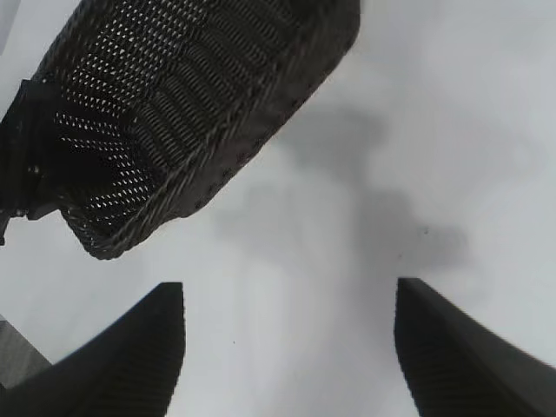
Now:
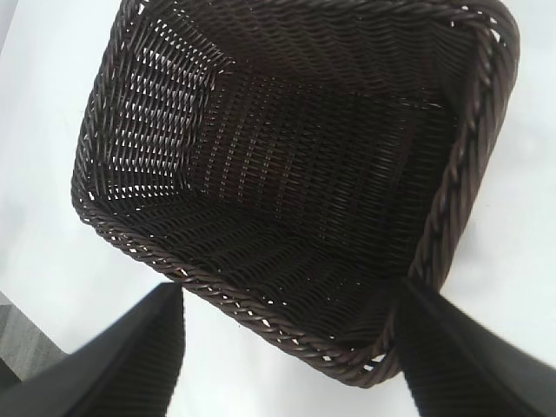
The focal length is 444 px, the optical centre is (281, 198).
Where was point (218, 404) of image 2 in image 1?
out of view
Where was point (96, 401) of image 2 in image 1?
on the gripper
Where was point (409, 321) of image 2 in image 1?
on the gripper
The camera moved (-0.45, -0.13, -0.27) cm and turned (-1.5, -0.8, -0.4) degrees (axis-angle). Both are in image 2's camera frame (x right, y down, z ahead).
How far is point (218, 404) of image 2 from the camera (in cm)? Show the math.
Same point in image 1: out of view, so can't triangulate
Estimated depth ≈ 35.7 cm
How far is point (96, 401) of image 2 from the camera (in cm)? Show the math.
Same point in image 1: it moves with the camera, so can't triangulate
Estimated depth ≈ 7.0 cm
